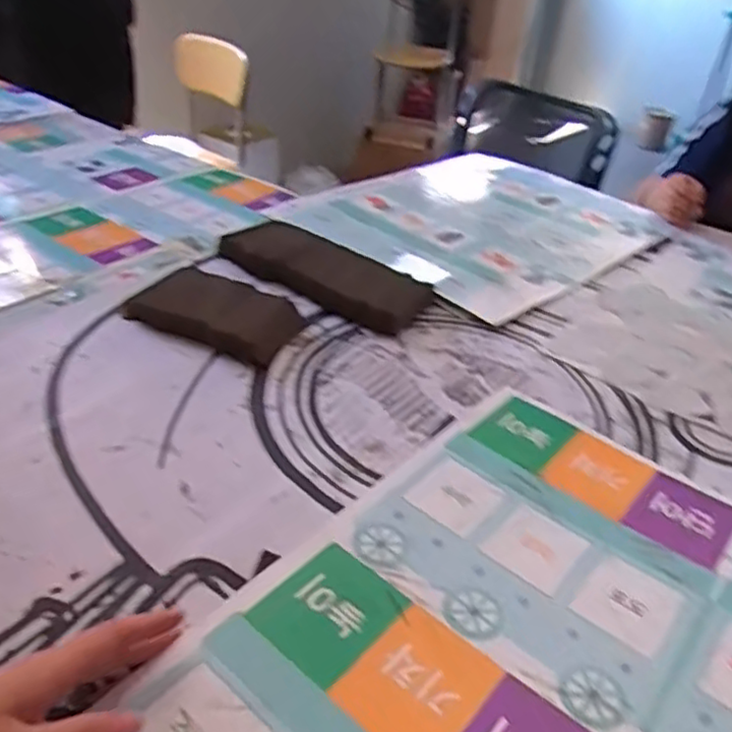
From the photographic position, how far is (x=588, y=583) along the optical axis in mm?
484

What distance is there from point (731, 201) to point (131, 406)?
3.443ft

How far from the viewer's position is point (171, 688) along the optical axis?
1.283ft

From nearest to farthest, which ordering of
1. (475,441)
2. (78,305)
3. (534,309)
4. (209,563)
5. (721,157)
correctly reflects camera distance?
1. (209,563)
2. (475,441)
3. (78,305)
4. (534,309)
5. (721,157)

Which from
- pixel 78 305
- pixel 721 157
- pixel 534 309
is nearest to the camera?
pixel 78 305

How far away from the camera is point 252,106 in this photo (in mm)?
2214

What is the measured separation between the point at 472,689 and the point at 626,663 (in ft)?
0.336

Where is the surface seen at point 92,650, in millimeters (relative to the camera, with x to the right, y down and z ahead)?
(-139, 144, 354)

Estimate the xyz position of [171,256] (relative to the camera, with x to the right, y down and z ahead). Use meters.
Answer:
(-0.236, -0.133, 0.841)

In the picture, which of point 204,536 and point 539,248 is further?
point 539,248

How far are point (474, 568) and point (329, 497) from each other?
0.120m

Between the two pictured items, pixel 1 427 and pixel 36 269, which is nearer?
pixel 1 427

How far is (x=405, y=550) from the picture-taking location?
0.494 m

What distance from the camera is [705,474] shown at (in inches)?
23.54

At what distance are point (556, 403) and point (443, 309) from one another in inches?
6.89

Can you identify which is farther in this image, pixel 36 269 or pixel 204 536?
pixel 36 269

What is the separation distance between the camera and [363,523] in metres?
0.509

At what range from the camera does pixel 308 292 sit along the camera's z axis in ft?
2.591

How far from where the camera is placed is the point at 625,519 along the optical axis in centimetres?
54.5

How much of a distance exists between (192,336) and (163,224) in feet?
1.086

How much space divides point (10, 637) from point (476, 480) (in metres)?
0.341

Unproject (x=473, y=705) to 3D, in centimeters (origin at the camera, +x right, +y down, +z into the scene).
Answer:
(6.3, 19.8, 40.8)

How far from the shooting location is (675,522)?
54.4 centimetres
